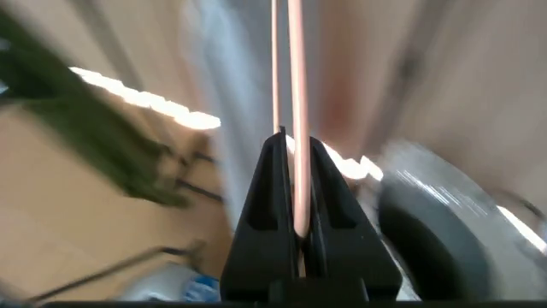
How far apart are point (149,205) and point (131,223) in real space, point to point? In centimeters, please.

10.0

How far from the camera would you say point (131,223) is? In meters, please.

1.173

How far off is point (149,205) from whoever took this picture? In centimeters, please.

120.5

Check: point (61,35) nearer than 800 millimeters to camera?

no

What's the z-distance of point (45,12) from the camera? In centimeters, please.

104.2

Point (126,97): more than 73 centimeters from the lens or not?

yes

